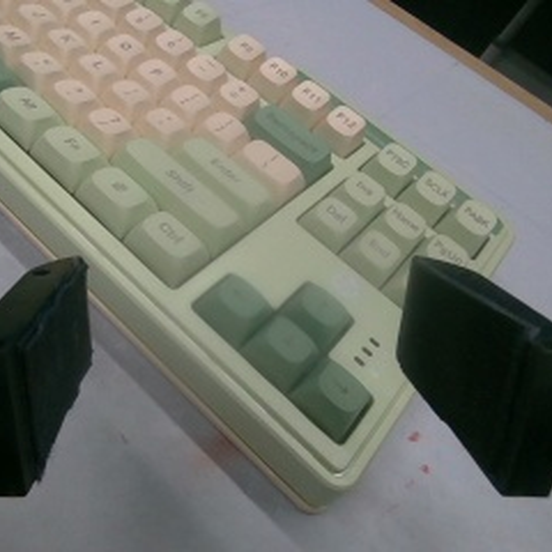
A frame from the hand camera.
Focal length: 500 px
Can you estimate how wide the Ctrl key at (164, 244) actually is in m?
0.022 meters
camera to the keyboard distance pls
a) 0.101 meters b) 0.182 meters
b
